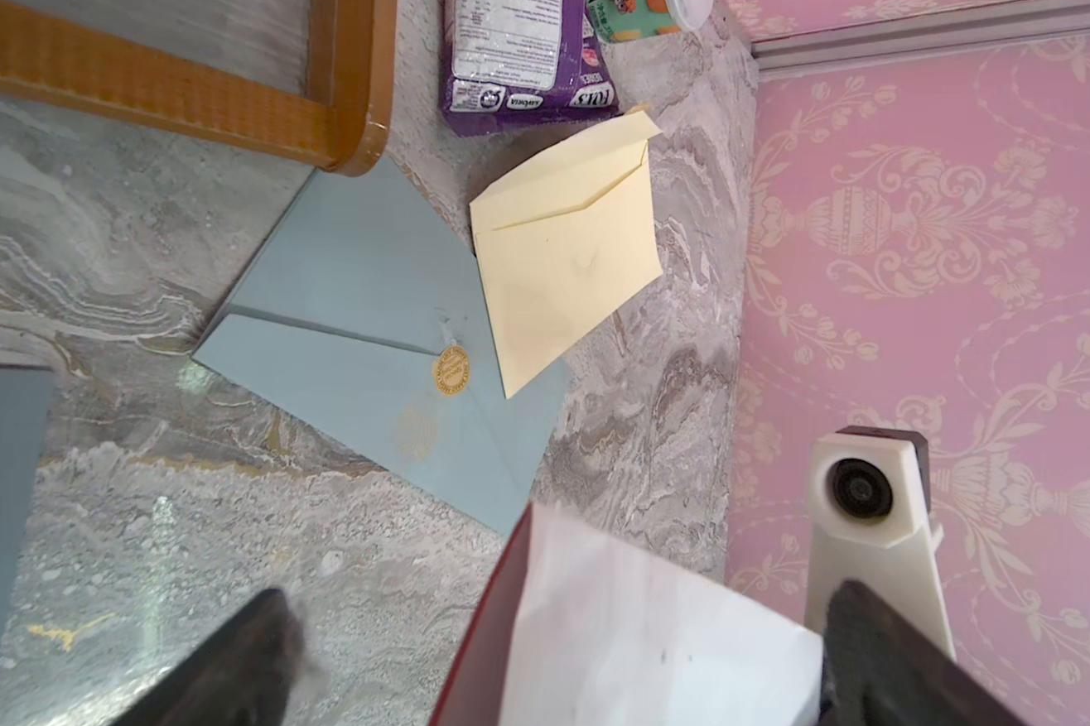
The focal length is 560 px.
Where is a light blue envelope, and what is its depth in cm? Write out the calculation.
Position in the image: (346, 309)
Endpoints: (349, 447), (464, 246)
Apparent size = √((464 - 349)² + (447 - 246)²) = 232 px
Real size ≈ 10.8 cm
Distance = focal length · real size / apparent size = 560 · 10.8 / 232 = 26.1 cm
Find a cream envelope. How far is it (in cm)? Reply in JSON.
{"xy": [561, 223], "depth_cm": 37.0}
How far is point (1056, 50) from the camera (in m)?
0.597
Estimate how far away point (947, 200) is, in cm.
64.9
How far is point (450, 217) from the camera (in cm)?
29.1
